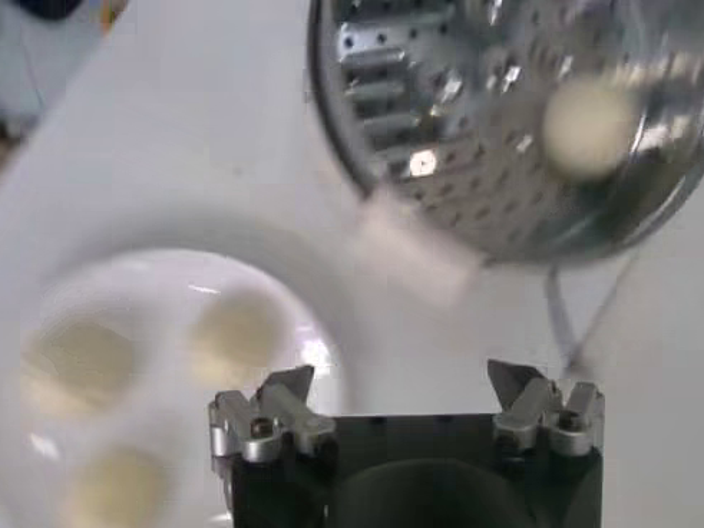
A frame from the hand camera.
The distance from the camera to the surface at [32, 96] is 88.9 centimeters.
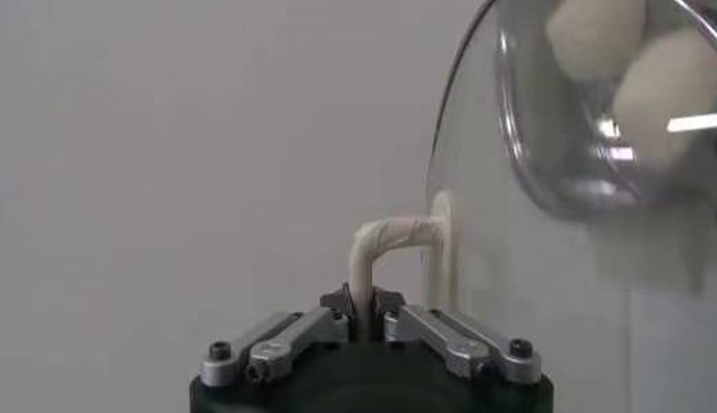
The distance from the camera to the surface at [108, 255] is 53.9 centimeters.
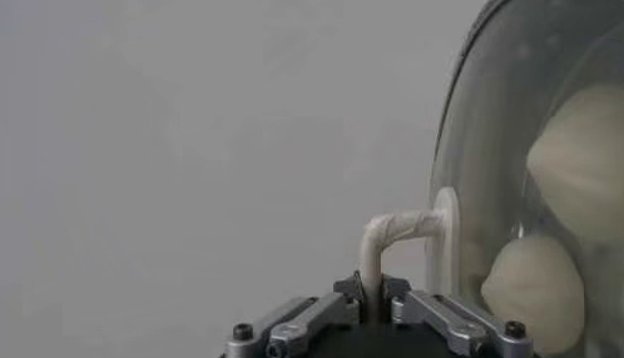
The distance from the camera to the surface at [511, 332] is 14.5 centimeters.
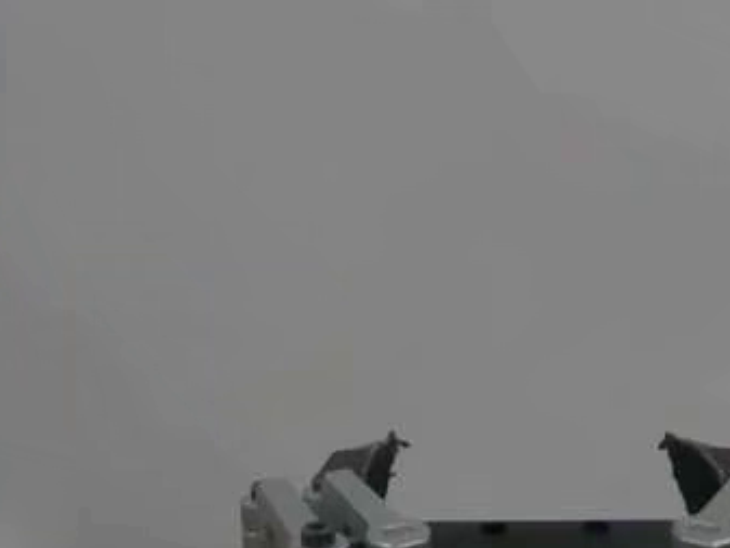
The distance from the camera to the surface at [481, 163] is 61.5 centimeters.
